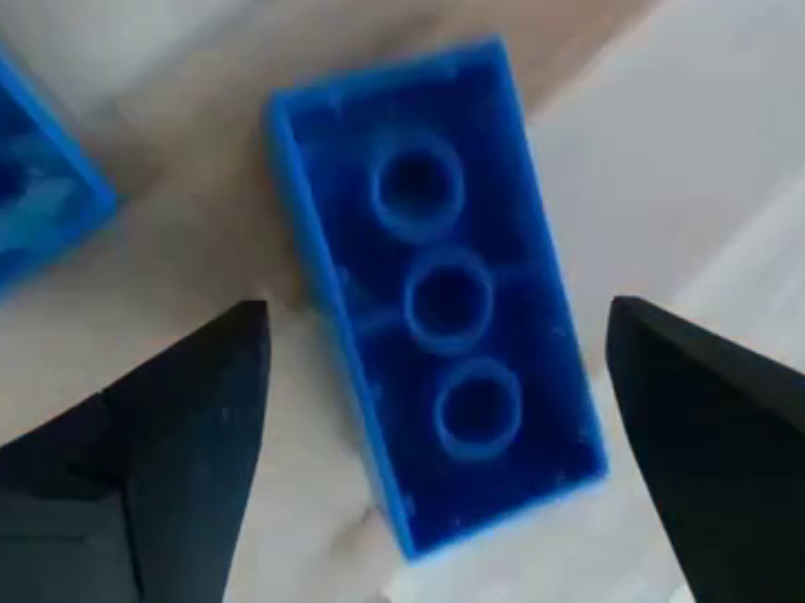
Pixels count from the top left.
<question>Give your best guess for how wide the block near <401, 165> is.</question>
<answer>3.3 centimetres</answer>
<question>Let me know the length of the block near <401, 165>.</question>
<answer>6.5 centimetres</answer>
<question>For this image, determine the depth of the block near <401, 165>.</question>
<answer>9.9 centimetres</answer>
